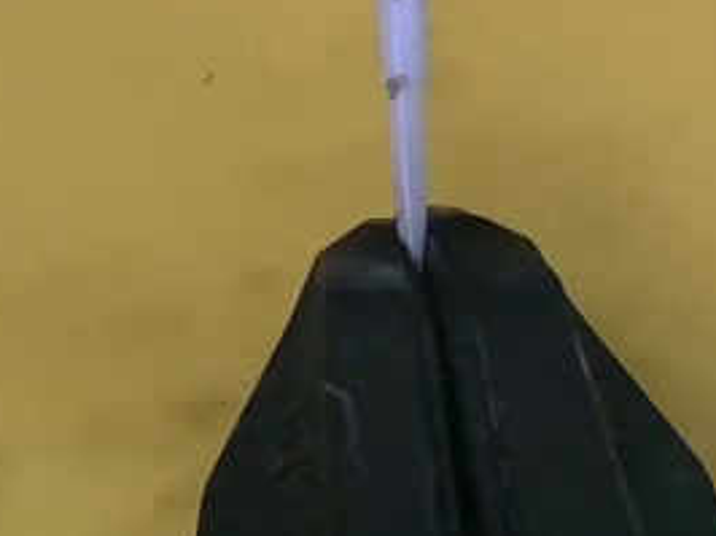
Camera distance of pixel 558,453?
6.9 centimetres

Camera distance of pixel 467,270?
8.4 centimetres

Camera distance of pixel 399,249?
8.9 centimetres

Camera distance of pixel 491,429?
7.0 centimetres

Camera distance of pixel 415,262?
8.8 centimetres

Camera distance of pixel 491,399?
7.2 centimetres

